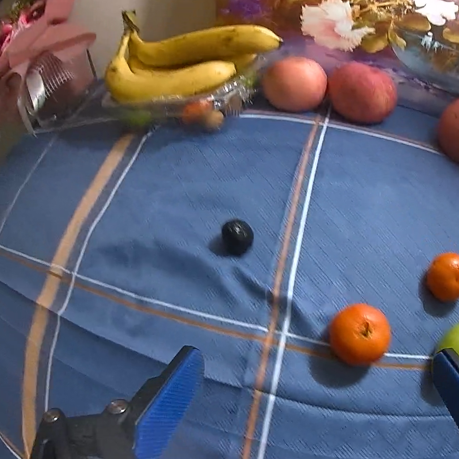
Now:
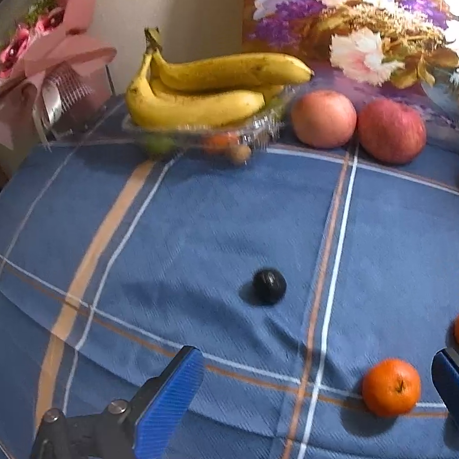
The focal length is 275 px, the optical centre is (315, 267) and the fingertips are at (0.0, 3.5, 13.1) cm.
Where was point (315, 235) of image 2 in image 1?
[283, 189]
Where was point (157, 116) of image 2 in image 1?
[134, 90]
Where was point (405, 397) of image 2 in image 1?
[373, 342]
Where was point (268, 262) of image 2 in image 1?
[237, 215]
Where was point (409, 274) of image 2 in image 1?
[378, 225]
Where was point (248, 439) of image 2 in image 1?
[217, 390]
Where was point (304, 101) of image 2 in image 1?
[274, 68]
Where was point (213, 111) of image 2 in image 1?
[187, 81]
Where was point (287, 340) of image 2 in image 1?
[254, 289]
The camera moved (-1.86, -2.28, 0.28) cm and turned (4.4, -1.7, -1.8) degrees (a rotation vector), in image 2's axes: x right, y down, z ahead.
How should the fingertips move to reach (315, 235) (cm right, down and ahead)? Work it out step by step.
Match in image 1: (283, 189)
Lens distortion: too large to triangulate
Depth ≈ 23.2 cm
Right of the camera = (x − centre x) × depth / focal length = (315 − 315) × 23.2 / 275 = 0.0 cm
Down from the camera = (y − centre y) × depth / focal length = (235 − 267) × 23.2 / 275 = -2.7 cm
From the fingertips = (right, down, depth) − fingertips = (0.0, -2.7, 23.2) − (0.0, 3.5, 13.1) = (0.0, -6.2, 10.1) cm
Between the fingers? no
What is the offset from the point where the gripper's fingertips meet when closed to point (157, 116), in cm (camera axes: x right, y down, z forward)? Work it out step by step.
Match in image 1: (134, 90)
Lens distortion: too large to triangulate
Depth ≈ 21.6 cm
Right of the camera ≈ -16.1 cm
Down from the camera ≈ -15.5 cm
From the fingertips = (right, down, depth) − fingertips = (-16.1, -15.5, 21.6) − (0.0, 3.5, 13.1) = (-16.1, -19.0, 8.5) cm
Between the fingers? no
